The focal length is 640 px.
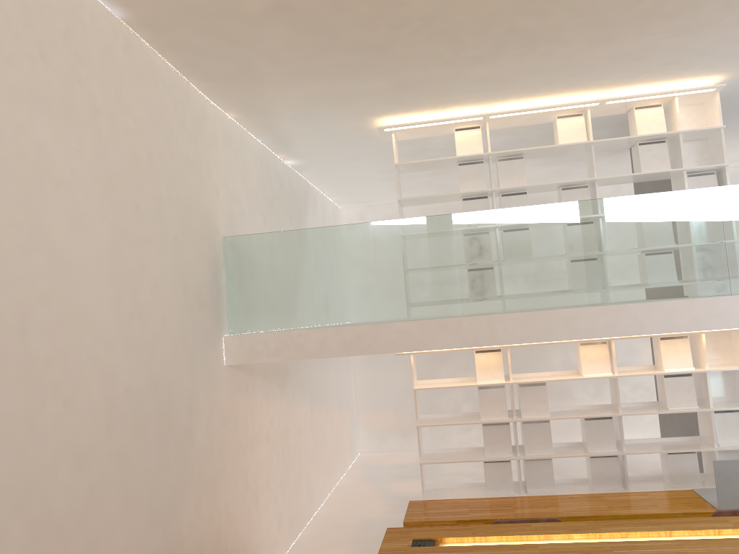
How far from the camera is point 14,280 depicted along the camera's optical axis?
264 centimetres

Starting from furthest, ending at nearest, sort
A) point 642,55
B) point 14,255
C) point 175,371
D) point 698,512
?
point 642,55, point 698,512, point 175,371, point 14,255

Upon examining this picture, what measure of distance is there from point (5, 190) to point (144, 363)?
133cm

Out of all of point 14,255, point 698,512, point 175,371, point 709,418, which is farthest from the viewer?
point 709,418

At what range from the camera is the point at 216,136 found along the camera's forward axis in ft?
16.6

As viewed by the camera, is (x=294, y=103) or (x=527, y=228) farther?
(x=294, y=103)

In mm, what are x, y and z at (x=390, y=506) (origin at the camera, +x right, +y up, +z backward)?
(235, -2542, -7077)

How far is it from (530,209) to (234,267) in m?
2.28

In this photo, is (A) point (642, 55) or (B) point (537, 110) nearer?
(A) point (642, 55)

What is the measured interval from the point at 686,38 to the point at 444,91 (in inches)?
70.5

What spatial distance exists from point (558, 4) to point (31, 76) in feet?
9.90

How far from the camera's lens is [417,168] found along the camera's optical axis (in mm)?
6091

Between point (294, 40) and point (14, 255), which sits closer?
point (14, 255)

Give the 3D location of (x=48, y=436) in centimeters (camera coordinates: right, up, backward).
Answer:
(-139, -69, -277)

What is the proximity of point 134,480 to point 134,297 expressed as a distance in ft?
3.25

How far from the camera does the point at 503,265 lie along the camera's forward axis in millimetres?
4664

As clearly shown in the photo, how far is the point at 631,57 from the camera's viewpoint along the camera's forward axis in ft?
15.8

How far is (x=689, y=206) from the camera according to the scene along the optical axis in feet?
14.8

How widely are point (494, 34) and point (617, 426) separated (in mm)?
3540

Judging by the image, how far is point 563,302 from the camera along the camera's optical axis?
181 inches

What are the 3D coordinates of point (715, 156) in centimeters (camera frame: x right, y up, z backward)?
(308, 107, -569)

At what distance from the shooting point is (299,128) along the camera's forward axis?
19.4 feet

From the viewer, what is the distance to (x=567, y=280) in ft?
15.1
